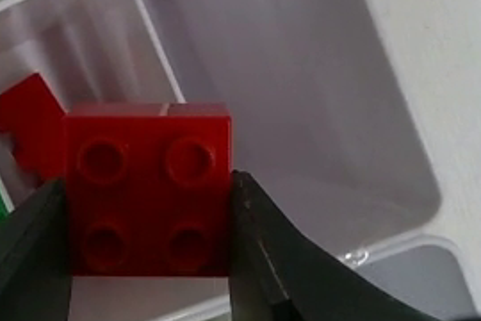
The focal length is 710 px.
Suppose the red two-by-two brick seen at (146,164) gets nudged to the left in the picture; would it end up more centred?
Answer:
no
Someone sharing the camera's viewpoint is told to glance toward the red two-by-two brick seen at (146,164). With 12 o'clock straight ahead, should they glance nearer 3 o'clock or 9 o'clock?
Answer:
9 o'clock
